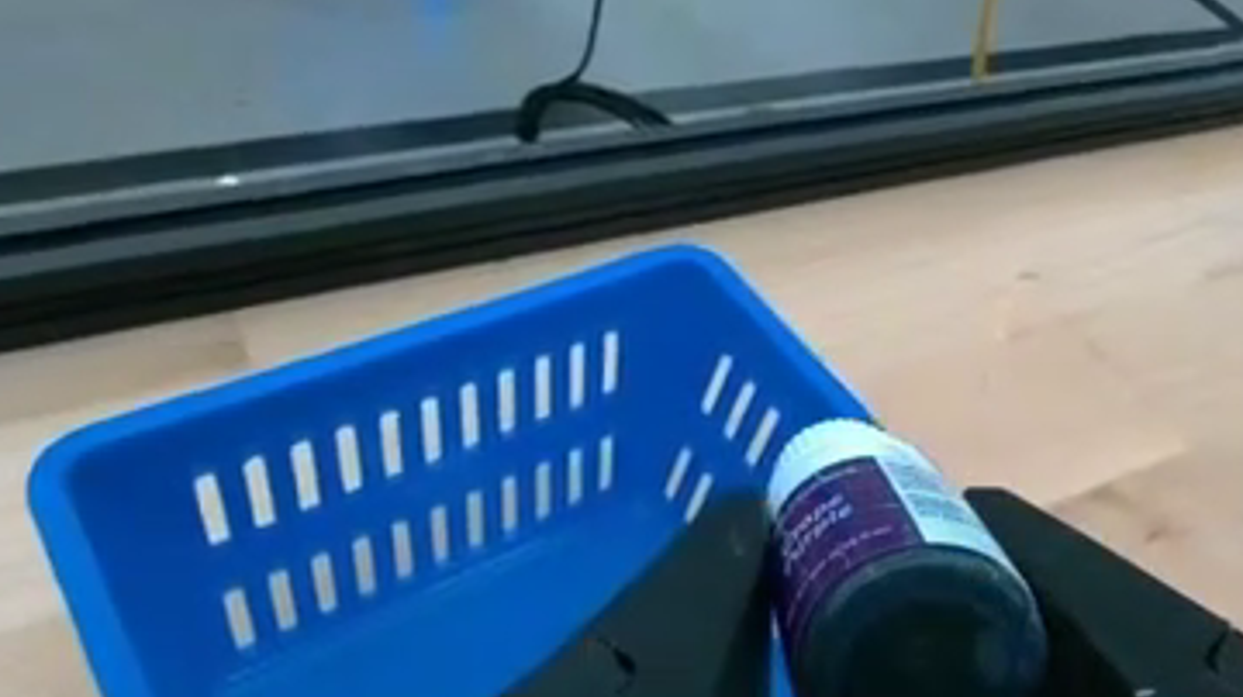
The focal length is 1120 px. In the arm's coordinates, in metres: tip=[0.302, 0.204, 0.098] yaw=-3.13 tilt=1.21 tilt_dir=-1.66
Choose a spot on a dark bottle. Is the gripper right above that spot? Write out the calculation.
Dark bottle: at (889, 605)
Where the gripper would land: (862, 527)
Gap right in the image ≈ -0.005 m (measured in the arm's xy plane; from this camera angle, the point appears right of the landing spot)
Gap up in the image ≈ -0.023 m
Image right, in the arm's axes = (cos(yaw), sin(yaw)) = (cos(-3.13), sin(-3.13)) = (-1.000, -0.012)
Image up, in the arm's axes = (-sin(yaw), cos(yaw)) = (0.012, -1.000)
Move = gap right × image right + gap up × image up = -0.005 × (-1.000, -0.012) + (-0.023) × (0.012, -1.000) = (0.005, 0.023) m
New position = tip + move = (0.302, 0.204) + (0.005, 0.023) = (0.307, 0.227) m
Distance to move = √(0.005² + 0.023²) = 0.024 m
Lined up (within 0.02 m)? 0.024 ≥ 0.02, so no
